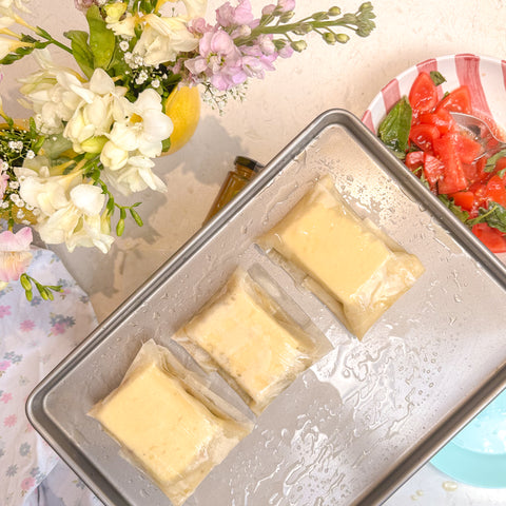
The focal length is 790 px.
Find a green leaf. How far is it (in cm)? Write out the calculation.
Pixel: (100, 38)
Edges: (93, 5), (105, 69)
Size in the image = sqrt((105 - 93)^2 + (69 - 5)^2) = 65 px
Real size: about 3.9 cm
Depth = focal length * real size / size in the image = 790 * 3.9 / 65 = 47.4 cm
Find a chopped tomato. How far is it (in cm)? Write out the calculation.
Pixel: (450, 164)
Edges: (444, 135), (454, 192)
Size in the image = sqrt((454 - 444)^2 + (192 - 135)^2) = 58 px
Real size: about 4.7 cm
Depth = focal length * real size / size in the image = 790 * 4.7 / 58 = 64.0 cm
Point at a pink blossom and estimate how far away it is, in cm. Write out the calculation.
Pixel: (218, 60)
Edges: (203, 34), (232, 86)
Size in the image = sqrt((232 - 203)^2 + (86 - 34)^2) = 60 px
Real size: about 3.5 cm
Depth = focal length * real size / size in the image = 790 * 3.5 / 60 = 46.1 cm
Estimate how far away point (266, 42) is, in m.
0.462
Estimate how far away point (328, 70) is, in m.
0.680
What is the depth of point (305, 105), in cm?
68.0
